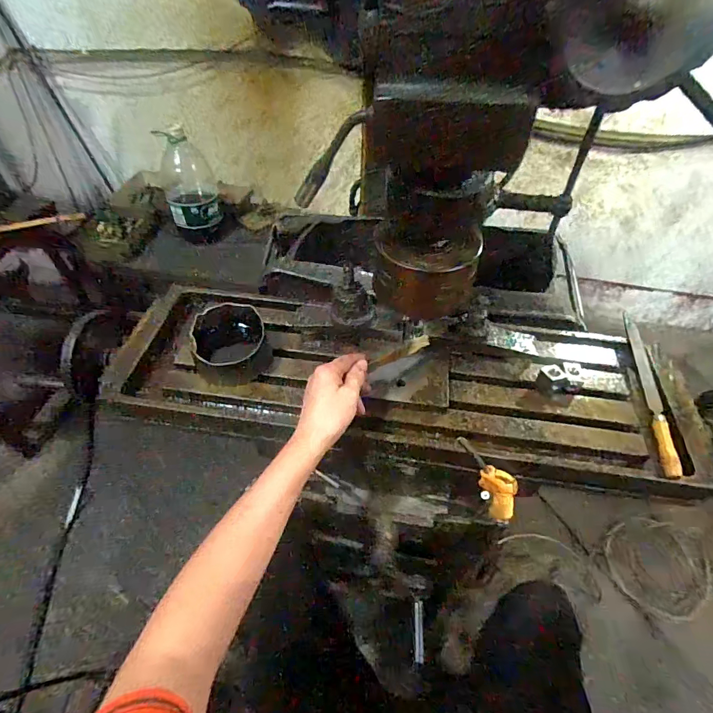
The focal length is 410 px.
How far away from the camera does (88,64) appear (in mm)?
1583

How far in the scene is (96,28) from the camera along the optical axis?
1500 millimetres

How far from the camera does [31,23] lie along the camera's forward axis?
144.5cm

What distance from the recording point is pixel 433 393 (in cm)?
54.5

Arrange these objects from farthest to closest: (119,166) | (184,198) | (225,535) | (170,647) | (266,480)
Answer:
(119,166) > (184,198) > (266,480) > (225,535) > (170,647)

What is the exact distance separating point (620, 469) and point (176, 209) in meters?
1.42

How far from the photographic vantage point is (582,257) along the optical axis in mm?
1749

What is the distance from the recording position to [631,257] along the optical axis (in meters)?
1.68

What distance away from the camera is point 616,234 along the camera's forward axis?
1.63m

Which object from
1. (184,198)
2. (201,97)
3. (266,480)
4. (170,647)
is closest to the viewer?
(170,647)

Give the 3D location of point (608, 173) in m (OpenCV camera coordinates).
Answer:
(0.915, -0.664, 1.481)

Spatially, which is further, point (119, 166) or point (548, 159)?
point (119, 166)

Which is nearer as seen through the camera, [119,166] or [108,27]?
[108,27]

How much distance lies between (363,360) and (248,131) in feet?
4.99

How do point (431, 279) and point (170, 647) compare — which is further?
point (431, 279)

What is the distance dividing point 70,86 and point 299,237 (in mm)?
1612

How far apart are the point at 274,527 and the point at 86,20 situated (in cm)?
198.0

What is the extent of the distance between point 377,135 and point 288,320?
28.8 centimetres

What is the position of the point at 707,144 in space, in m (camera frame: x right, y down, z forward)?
(1.095, -0.661, 1.272)

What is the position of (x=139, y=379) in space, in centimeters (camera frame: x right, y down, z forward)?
(-30.8, 3.3, 57.8)

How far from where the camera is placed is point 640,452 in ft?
1.67

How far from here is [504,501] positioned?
0.56 m

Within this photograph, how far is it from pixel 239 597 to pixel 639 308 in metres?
2.09
